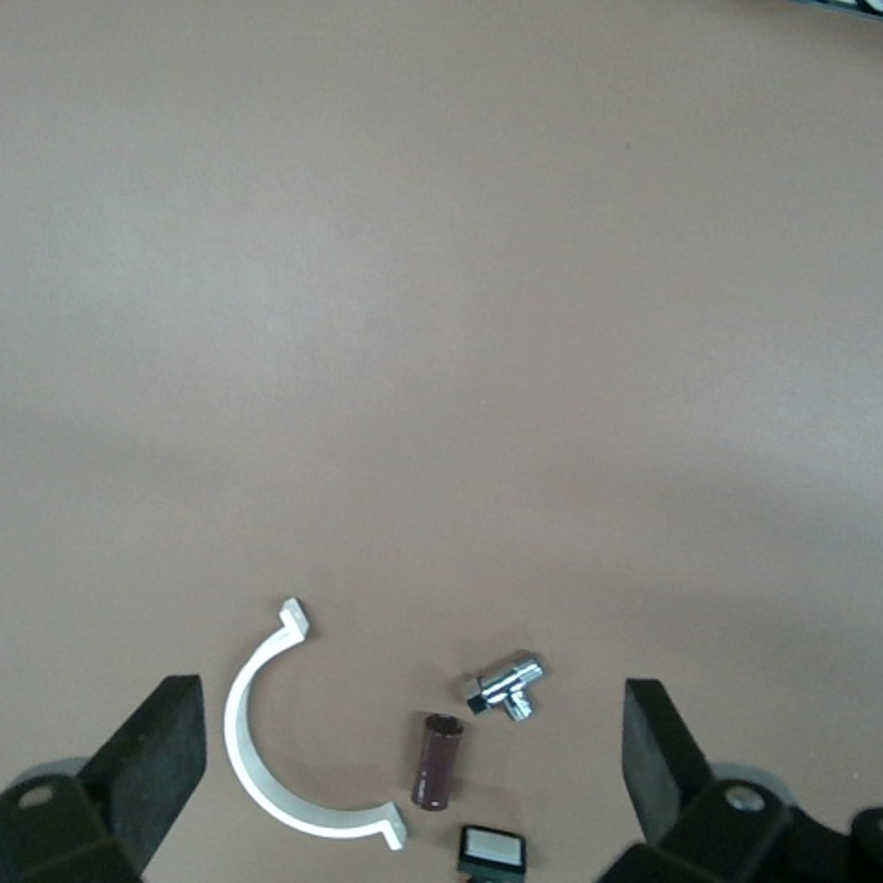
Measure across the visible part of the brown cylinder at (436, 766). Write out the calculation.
Real span ~ 6.7 cm
Edges: (429, 808), (446, 715)
Span in pixels = sqrt((446 - 429)**2 + (808 - 715)**2) = 95 px
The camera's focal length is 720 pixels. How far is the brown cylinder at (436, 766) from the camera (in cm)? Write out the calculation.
Distance from the camera = focal length * real span / span in pixels = 720 * 6.7 / 95 = 50.8 cm
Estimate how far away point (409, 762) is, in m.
0.54
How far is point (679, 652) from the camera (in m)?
0.52
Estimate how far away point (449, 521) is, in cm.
52.0
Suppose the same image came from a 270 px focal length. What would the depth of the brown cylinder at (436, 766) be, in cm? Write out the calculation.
Distance from the camera = focal length * real span / span in pixels = 270 * 6.7 / 95 = 19.0 cm
